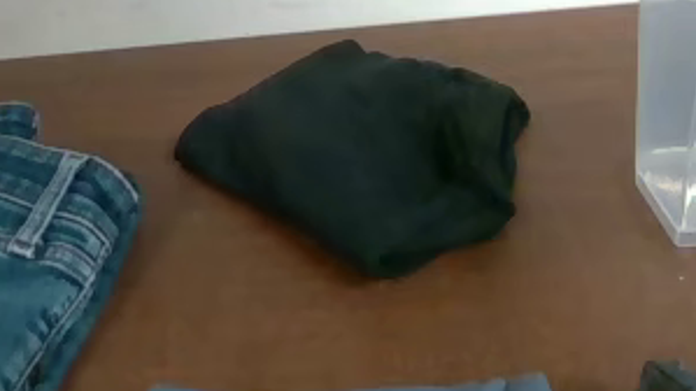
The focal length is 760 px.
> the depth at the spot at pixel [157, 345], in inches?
Around 13.3 inches.
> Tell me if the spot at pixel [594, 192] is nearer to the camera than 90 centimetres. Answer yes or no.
yes
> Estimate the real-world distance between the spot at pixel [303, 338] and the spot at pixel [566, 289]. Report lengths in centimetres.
Approximately 12.0 centimetres.
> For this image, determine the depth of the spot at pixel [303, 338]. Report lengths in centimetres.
The depth is 33.8 centimetres.
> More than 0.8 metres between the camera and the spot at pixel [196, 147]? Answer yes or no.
no
